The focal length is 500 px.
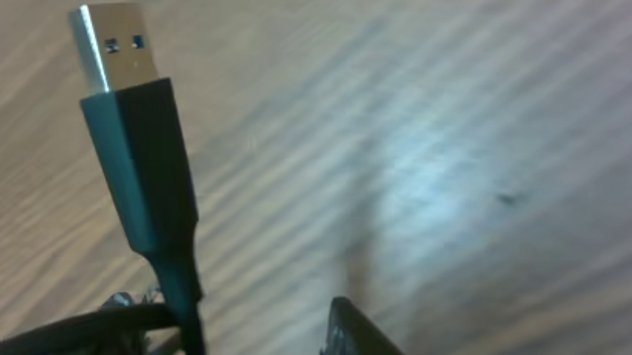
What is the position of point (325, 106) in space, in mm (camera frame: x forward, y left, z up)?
(212, -3, 30)

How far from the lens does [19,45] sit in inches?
10.50

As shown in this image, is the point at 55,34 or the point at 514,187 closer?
the point at 514,187

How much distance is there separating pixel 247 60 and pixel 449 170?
100 mm

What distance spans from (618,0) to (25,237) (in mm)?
284

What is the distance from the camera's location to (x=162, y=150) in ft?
0.291

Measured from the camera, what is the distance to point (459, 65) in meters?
0.199

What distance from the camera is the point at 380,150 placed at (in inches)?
8.02

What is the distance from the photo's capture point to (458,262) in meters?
0.192

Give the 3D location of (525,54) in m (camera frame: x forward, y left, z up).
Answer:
(0.194, -0.077, 0.046)

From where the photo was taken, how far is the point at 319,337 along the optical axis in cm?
20.2

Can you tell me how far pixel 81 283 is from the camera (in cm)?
23.4

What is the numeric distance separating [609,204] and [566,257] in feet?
0.074

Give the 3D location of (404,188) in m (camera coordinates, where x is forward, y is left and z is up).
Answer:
(0.200, -0.033, -0.004)

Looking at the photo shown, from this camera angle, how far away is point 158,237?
0.291 feet

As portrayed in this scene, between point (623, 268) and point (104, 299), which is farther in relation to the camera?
point (104, 299)

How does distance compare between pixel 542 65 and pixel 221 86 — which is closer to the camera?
pixel 542 65

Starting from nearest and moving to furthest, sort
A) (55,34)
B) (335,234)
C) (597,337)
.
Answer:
(597,337)
(335,234)
(55,34)

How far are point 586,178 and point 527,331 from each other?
0.184 feet

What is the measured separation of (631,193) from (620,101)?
0.103 ft

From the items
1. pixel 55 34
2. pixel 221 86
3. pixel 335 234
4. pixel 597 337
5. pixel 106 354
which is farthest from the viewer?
pixel 55 34

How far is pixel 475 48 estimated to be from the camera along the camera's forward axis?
0.652 feet

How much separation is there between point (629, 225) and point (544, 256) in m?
0.027
